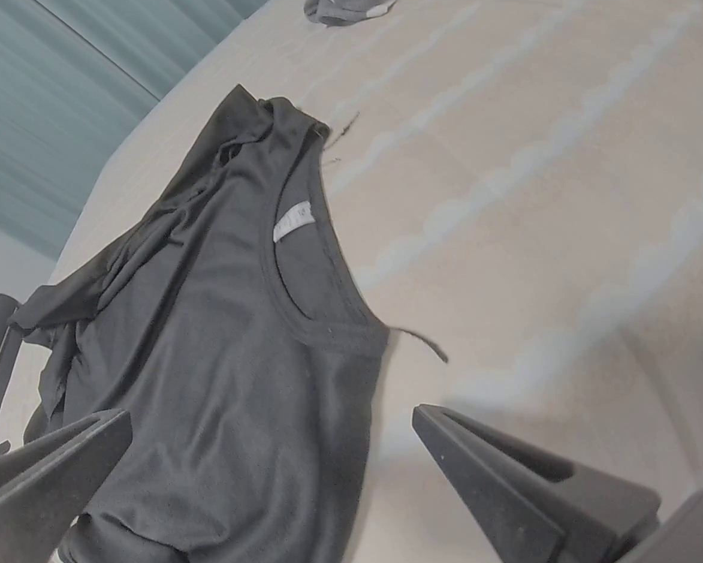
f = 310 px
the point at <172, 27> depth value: 38 inches
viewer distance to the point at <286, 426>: 5 inches
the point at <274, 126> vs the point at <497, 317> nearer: the point at <497, 317>
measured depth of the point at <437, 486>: 4 inches
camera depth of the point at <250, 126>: 10 inches
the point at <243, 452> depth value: 5 inches
